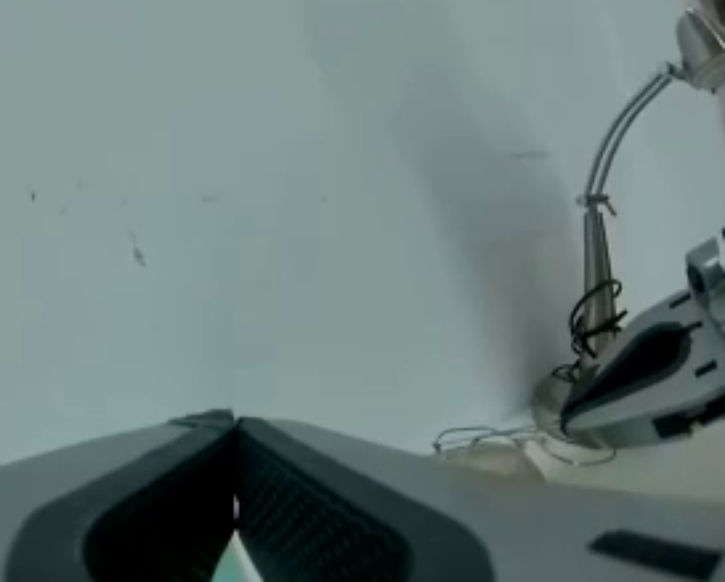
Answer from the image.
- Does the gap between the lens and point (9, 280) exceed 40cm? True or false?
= False.
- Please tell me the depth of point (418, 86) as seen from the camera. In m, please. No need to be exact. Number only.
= 0.40
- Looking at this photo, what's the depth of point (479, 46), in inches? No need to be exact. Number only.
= 18
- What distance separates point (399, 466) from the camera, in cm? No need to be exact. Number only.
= 9
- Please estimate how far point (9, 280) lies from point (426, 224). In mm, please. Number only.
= 374
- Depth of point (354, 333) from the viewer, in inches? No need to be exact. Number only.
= 15
